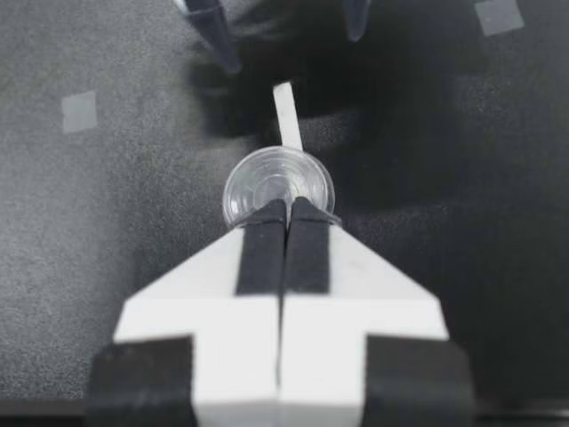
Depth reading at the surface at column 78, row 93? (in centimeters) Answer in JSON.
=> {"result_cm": 30.5}
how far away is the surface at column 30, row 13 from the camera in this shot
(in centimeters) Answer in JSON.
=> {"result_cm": 32.5}
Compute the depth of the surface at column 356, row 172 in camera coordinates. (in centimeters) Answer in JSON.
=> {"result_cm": 26.7}
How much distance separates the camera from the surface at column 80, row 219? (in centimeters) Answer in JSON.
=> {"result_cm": 28.4}
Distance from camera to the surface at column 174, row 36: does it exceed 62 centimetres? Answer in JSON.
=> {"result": false}
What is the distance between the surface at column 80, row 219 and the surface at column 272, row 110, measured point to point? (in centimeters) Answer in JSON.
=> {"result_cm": 11.1}
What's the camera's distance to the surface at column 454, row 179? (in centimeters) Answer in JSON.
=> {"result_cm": 25.8}
